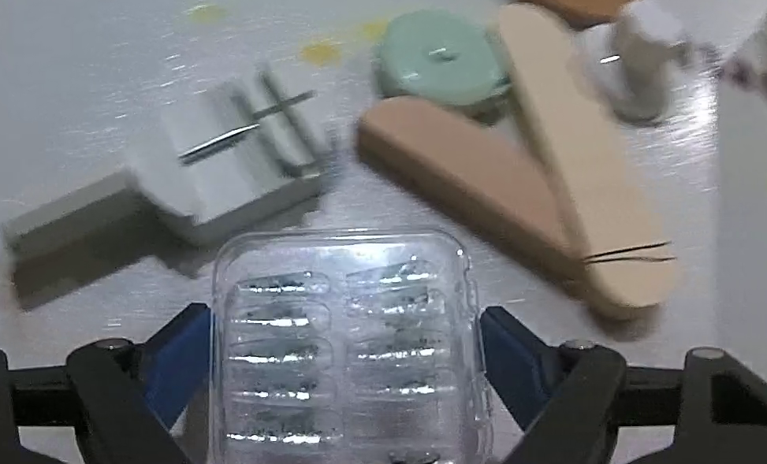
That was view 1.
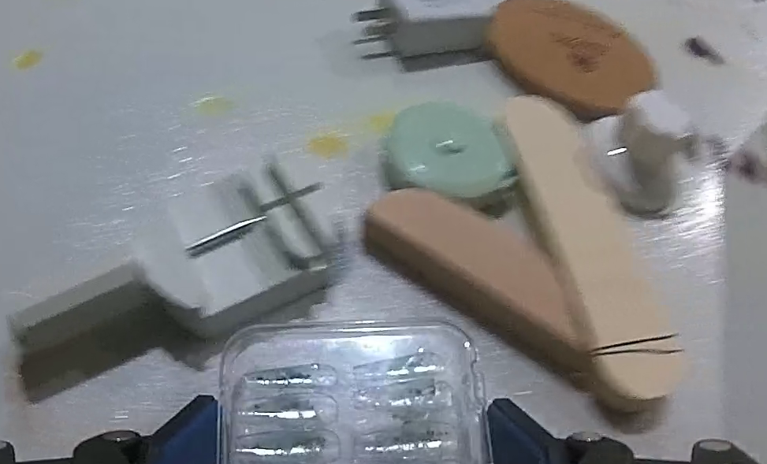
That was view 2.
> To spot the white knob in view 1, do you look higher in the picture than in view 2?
Yes.
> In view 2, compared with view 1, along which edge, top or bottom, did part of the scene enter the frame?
Top.
